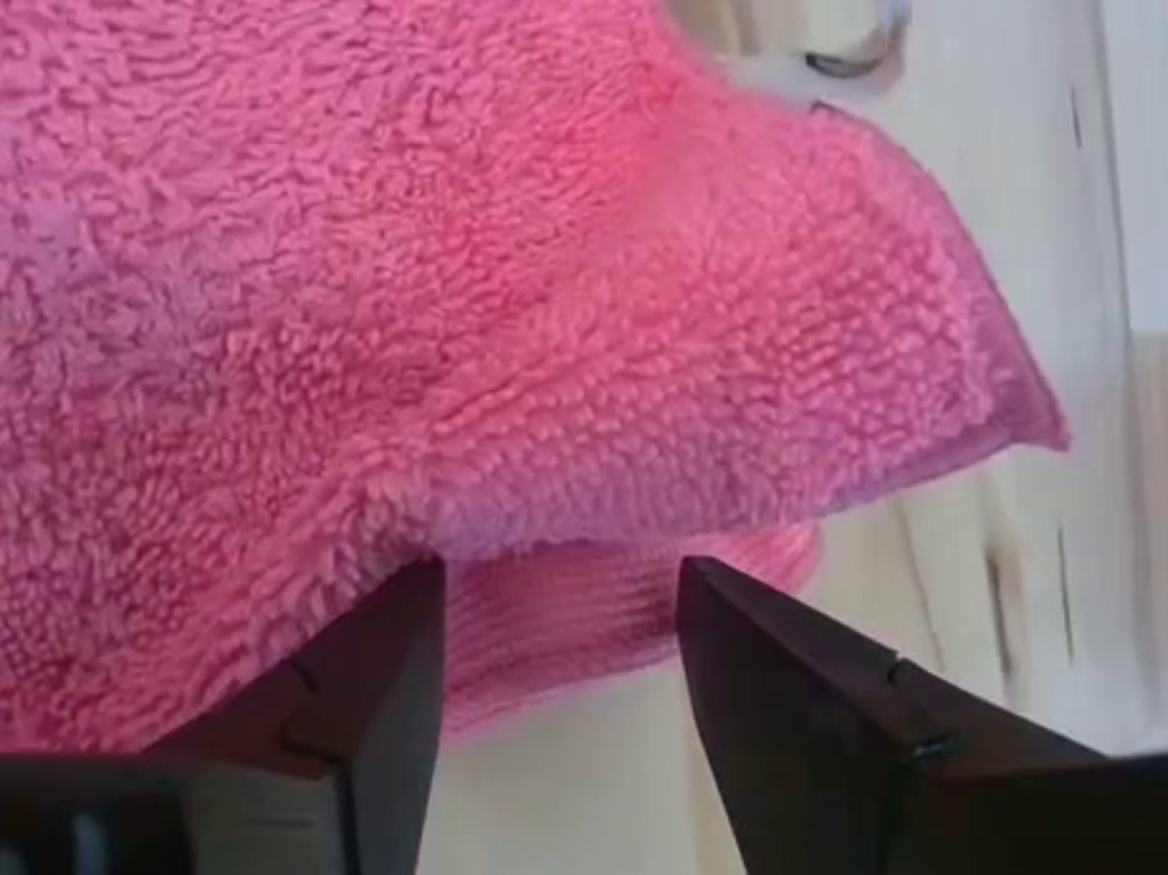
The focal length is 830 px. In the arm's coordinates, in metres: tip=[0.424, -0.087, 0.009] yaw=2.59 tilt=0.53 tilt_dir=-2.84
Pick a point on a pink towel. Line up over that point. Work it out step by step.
Pink towel: pixel (226, 292)
Spot straight below the gripper: (565, 586)
Gap right in the picture ≈ -0.044 m
Gap up in the picture ≈ 0.037 m
Picture right, in the arm's axes = (cos(yaw), sin(yaw)) = (cos(2.59), sin(2.59)) = (-0.852, 0.524)
Picture up, in the arm's axes = (-sin(yaw), cos(yaw)) = (-0.524, -0.852)
Move = gap right * picture right + gap up * picture up = -0.044 * (-0.852, 0.524) + 0.037 * (-0.524, -0.852) = (0.018, -0.055) m
Goal = tip + move = (0.424, -0.087) + (0.018, -0.055) = (0.442, -0.142) m
Length of the move = sqrt(0.018^2 + (-0.055)^2) = 0.058 m
Lined up to begin with (within 0.02 m)? 0.058 >= 0.02, so no
